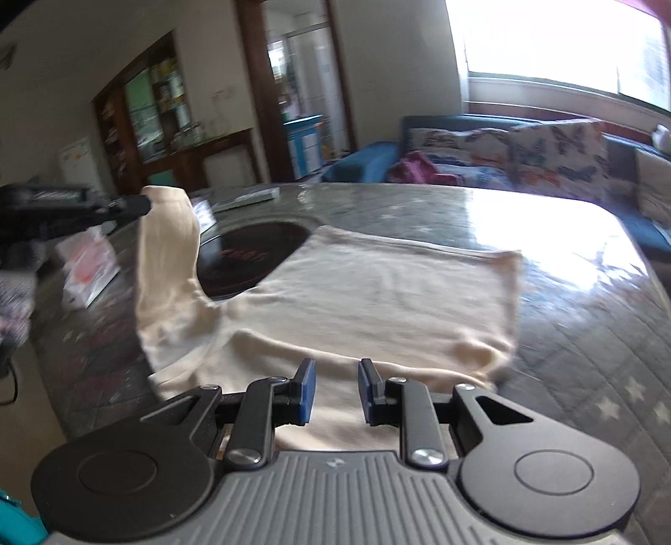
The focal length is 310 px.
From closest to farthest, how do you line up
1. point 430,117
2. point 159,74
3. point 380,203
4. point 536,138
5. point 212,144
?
point 380,203 → point 536,138 → point 430,117 → point 212,144 → point 159,74

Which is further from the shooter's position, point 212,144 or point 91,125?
point 91,125

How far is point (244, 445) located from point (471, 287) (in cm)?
28.6

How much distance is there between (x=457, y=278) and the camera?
31.0cm

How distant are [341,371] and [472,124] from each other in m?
1.855

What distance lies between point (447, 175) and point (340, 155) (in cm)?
309.9

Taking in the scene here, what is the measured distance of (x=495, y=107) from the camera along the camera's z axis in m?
1.674

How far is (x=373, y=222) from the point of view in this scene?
1.549ft

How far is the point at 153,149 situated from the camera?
3.695 meters

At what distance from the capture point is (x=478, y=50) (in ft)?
5.813

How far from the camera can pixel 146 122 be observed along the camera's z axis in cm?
348.5

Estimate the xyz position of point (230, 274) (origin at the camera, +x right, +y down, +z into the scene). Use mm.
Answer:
(-146, -24, 421)

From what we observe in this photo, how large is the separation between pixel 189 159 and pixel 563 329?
7.477 feet

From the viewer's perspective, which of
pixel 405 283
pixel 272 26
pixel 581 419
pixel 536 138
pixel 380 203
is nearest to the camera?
pixel 581 419

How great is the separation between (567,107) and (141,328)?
2810 millimetres

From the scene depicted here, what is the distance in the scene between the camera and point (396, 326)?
0.883ft

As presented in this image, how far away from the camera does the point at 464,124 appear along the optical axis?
5.091 feet

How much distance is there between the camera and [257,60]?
6.375 ft

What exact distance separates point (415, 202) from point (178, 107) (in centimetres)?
337.2

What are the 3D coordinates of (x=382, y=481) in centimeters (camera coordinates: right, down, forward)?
(0.8, 3.4, 4.8)

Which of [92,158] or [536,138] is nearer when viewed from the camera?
[536,138]

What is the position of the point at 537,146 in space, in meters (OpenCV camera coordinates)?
(1.114, -0.797, 1.315)

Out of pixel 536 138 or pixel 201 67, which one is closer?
pixel 536 138
